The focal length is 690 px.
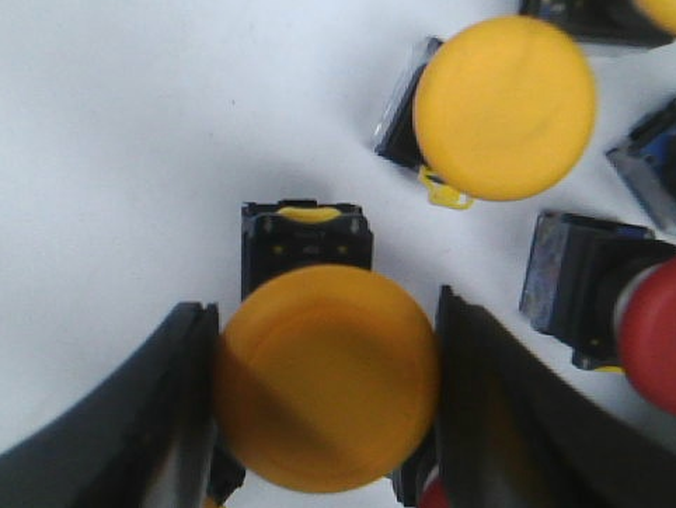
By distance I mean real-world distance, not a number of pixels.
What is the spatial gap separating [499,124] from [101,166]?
0.417 feet

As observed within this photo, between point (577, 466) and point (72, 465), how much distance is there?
0.05m

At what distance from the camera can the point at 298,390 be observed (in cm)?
11.4

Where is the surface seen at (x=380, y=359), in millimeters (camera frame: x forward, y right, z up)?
(115, 7, -17)

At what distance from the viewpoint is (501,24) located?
0.14 m

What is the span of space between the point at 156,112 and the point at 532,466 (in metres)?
0.16

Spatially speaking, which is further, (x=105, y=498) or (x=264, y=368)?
(x=264, y=368)

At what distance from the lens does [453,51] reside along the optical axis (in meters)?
0.14

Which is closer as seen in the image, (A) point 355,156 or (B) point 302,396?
(B) point 302,396

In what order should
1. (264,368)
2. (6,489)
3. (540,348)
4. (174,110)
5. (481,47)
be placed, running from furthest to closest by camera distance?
1. (540,348)
2. (174,110)
3. (481,47)
4. (264,368)
5. (6,489)

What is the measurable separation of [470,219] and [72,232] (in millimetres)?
127

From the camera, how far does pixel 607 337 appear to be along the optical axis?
7.53 inches

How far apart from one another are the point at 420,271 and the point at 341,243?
69mm

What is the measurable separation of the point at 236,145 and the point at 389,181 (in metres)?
0.05

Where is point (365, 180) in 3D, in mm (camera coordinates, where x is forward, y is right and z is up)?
(219, 9, 24)

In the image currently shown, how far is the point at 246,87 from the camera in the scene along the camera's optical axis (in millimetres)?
210

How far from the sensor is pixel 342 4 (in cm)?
20.7

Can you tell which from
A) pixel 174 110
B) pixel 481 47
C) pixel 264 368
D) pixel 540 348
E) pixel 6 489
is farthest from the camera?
pixel 540 348

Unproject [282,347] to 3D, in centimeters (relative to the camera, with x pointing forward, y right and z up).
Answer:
(11.4, -0.9, -1.5)

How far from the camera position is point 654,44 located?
18.4 cm

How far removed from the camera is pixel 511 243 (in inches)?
8.94

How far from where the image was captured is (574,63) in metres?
0.14

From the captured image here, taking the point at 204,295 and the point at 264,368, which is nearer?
the point at 264,368
